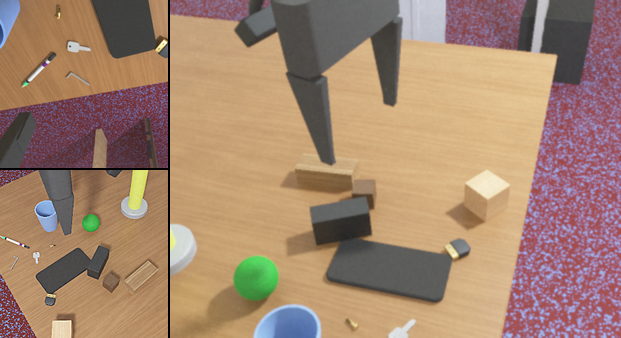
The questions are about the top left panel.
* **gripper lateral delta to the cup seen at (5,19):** left 5.6 inches
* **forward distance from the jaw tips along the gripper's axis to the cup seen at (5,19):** 6.2 inches
